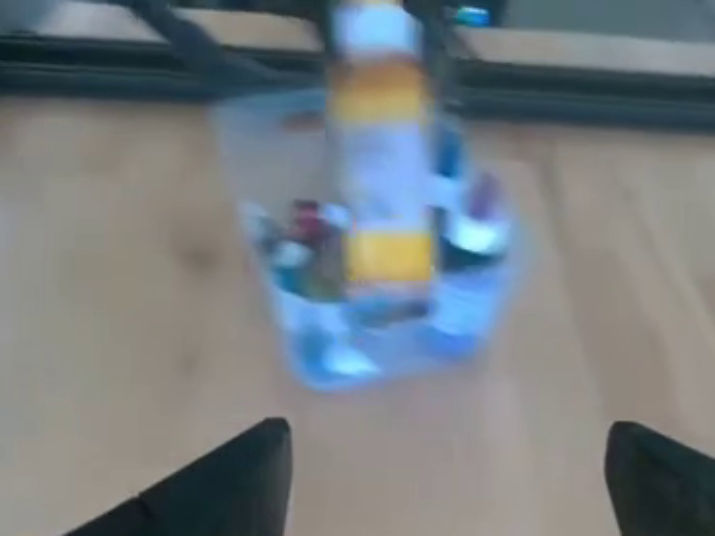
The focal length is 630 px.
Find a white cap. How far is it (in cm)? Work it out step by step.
Location: (369, 38)
Endpoints: (335, 34), (419, 28)
Span in the image = sqrt((419 - 335)^2 + (34 - 28)^2) = 84 px
True span ≈ 2.9 cm
Distance from the camera = focal length * true span / span in the image = 630 * 2.9 / 84 = 21.8 cm
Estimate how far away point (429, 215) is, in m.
0.23
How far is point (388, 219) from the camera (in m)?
0.23
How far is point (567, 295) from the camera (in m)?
0.43
